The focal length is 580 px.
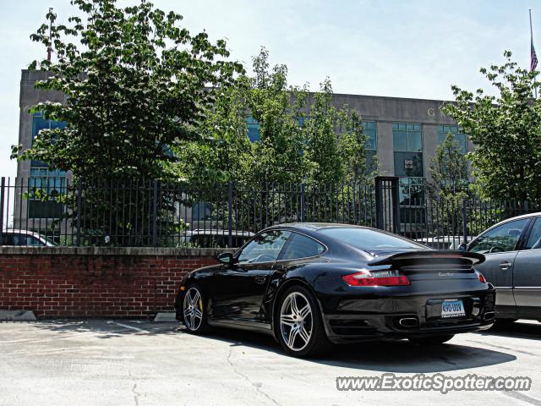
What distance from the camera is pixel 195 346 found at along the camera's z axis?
7086mm

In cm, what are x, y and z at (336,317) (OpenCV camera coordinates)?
(64, 111, 561)

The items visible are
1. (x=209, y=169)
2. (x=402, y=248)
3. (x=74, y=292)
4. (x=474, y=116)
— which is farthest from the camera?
(x=474, y=116)

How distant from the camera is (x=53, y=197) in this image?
1116cm

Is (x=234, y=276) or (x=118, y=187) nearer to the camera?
(x=234, y=276)

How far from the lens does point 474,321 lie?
5891 mm

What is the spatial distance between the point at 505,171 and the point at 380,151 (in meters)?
28.1

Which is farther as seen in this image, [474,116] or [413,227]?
[474,116]

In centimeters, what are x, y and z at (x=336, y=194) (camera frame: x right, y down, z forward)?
(141, -19, 1230)

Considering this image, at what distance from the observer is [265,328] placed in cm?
654

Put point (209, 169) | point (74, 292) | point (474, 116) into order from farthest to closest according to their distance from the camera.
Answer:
point (474, 116) → point (209, 169) → point (74, 292)

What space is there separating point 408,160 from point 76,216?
37030 millimetres

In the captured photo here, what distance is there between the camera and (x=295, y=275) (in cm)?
616

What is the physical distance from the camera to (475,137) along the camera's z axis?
54.7ft

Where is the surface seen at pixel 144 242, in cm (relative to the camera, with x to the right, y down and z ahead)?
(-243, 76, 1118)

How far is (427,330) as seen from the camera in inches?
216

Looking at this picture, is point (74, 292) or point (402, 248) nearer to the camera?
point (402, 248)

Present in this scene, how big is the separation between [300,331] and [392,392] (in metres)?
1.60

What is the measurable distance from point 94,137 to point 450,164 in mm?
25496

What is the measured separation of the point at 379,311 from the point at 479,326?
1.28 meters

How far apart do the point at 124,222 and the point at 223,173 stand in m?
2.62

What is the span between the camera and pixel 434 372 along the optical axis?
5.22m

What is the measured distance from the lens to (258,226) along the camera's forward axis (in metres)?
11.8
